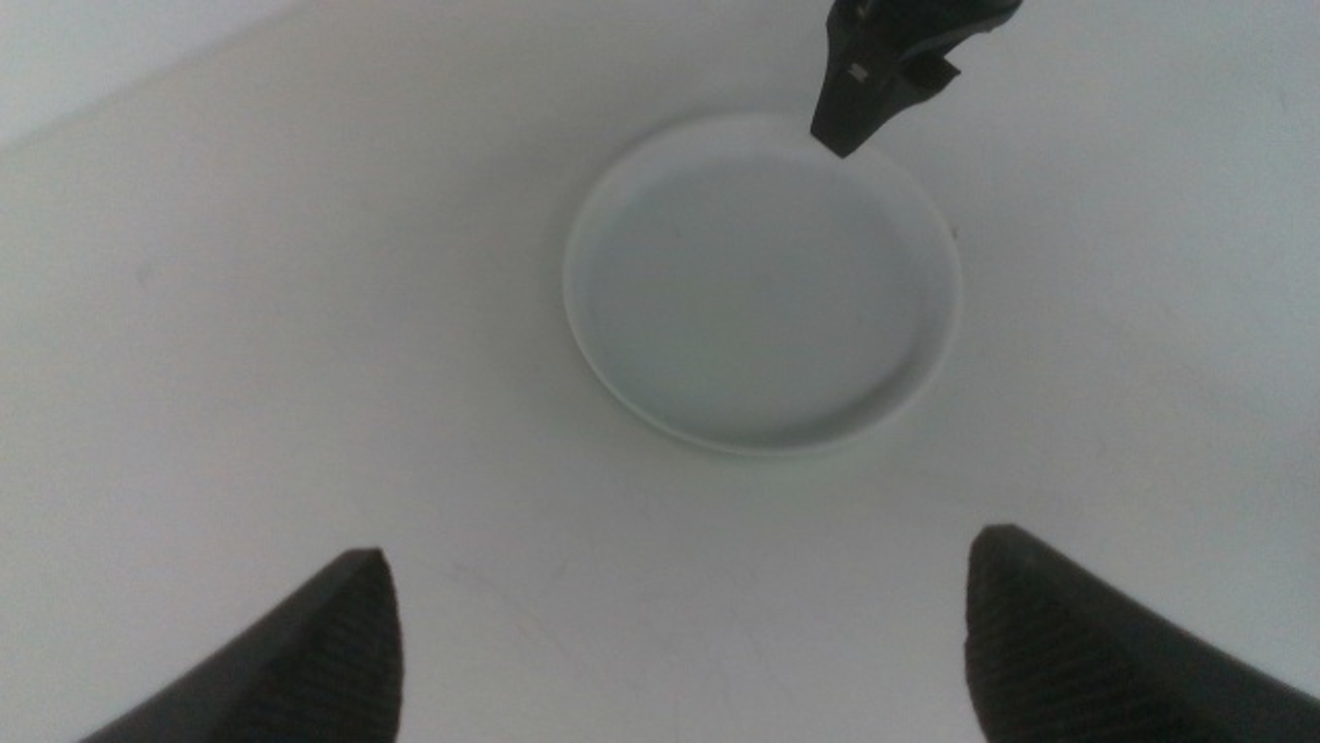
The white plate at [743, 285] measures 7.9 inches across.
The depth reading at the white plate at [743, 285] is 18.9 inches.
